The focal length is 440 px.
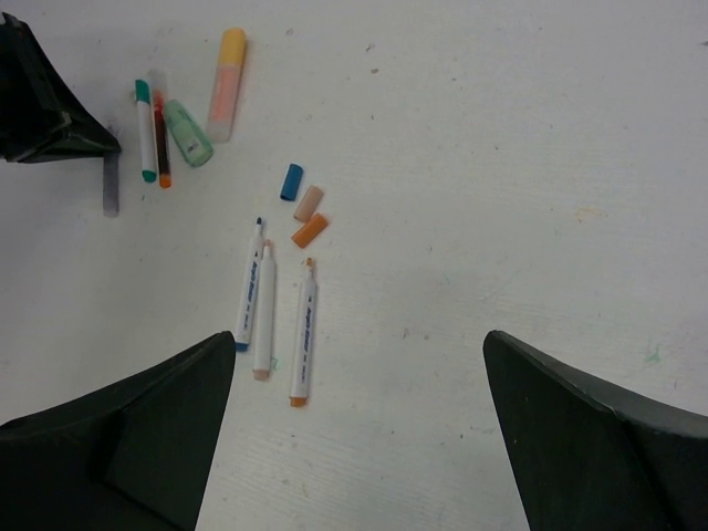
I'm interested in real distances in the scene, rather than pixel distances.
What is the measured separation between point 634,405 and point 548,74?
0.32 meters

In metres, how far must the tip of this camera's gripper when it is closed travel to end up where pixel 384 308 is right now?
0.17

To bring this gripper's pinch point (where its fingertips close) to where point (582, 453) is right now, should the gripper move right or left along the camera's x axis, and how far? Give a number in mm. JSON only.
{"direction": "right", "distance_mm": 44}

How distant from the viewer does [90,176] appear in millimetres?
445

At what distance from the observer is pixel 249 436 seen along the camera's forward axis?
0.32 metres

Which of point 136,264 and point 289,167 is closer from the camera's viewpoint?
point 289,167

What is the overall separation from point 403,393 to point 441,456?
4.7 centimetres

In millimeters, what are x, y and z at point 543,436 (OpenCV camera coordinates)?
(43, 39, 102)

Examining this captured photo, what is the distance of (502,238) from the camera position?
1.022 feet

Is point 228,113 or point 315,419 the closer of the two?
point 315,419

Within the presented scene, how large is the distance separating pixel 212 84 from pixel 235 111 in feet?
0.15

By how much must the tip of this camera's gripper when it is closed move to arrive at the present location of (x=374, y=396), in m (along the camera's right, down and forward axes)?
(0.010, 0.069, 0.157)

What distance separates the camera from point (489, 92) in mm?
346

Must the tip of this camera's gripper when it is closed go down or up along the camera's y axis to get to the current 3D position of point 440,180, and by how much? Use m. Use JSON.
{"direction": "up", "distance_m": 0.089}

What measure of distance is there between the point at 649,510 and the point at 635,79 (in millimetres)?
347

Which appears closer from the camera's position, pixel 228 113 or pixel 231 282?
pixel 231 282

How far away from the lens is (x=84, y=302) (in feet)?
1.32

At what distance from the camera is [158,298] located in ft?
1.25

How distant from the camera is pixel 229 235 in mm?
377

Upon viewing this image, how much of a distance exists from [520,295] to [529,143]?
0.387 feet

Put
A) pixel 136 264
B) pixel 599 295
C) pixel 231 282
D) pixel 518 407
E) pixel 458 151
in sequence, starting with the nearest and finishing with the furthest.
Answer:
pixel 518 407, pixel 599 295, pixel 458 151, pixel 231 282, pixel 136 264

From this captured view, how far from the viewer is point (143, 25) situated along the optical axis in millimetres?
487

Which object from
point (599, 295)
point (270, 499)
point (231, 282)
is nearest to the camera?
point (599, 295)

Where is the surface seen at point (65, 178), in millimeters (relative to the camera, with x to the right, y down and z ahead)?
(-313, -99, 454)

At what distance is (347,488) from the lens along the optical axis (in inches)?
11.58

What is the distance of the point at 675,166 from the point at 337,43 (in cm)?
29.6

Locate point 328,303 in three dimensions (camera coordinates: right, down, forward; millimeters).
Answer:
(-27, 24, 335)
